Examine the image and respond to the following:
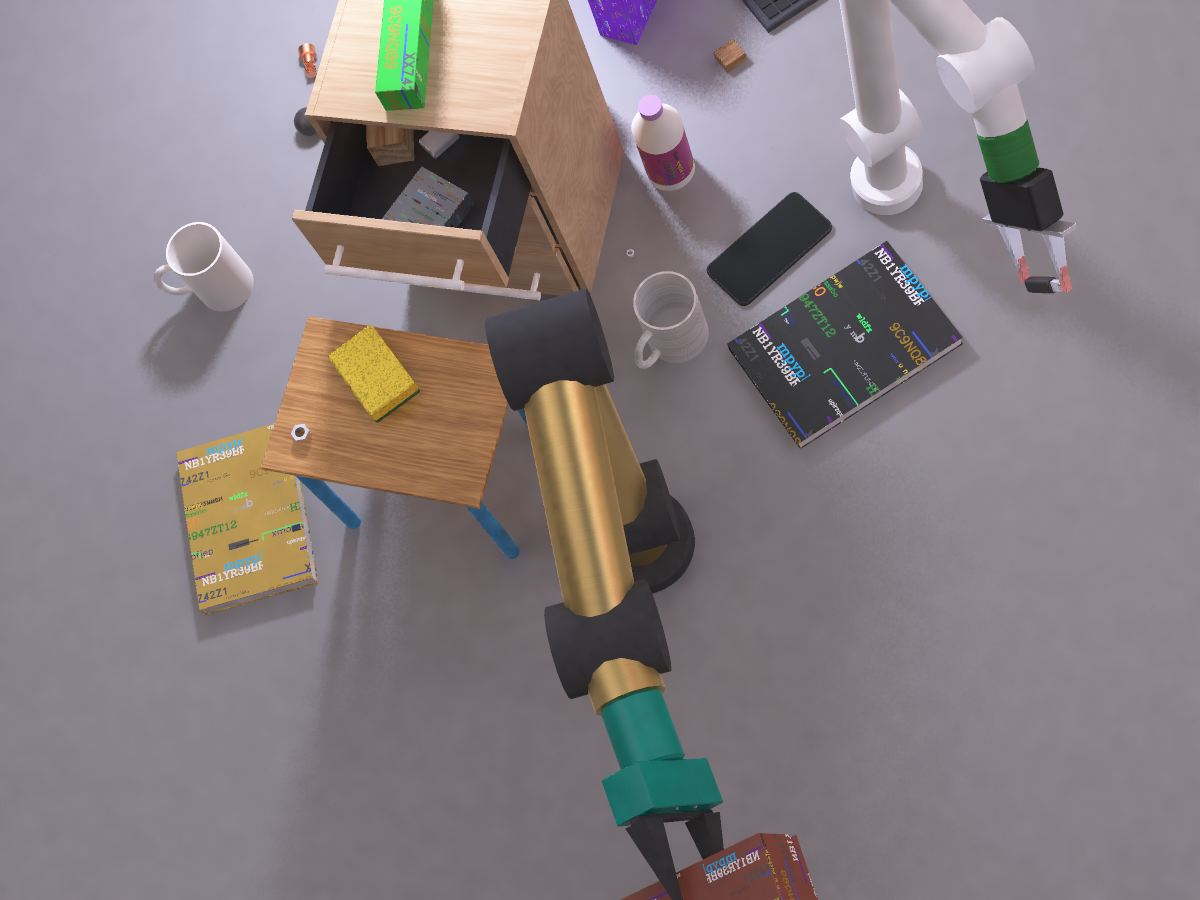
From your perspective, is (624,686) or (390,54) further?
(390,54)

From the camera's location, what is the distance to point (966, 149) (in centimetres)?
244.2

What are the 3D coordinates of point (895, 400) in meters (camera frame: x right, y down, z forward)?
(0.367, -0.061, 2.342)

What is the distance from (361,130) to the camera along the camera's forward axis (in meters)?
2.254

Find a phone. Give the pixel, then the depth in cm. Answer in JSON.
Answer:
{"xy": [769, 248], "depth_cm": 243.9}

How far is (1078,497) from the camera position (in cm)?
225.4

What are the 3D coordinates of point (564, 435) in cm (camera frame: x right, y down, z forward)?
(-3.6, -1.5, 191.4)

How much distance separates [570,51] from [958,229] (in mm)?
553

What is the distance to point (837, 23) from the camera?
8.347ft

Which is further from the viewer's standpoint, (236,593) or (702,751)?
(236,593)

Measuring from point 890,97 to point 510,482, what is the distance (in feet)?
2.205

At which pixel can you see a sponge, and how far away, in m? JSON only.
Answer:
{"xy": [373, 373], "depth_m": 2.182}

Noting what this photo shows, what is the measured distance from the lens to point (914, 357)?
91.88 inches

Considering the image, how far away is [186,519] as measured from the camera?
8.040 ft

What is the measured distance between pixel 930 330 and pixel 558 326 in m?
0.635

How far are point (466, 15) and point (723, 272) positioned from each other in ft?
1.636

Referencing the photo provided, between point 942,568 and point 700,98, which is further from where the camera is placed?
point 700,98

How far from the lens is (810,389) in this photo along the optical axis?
234.6 centimetres

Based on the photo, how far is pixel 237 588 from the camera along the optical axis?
240.1 centimetres
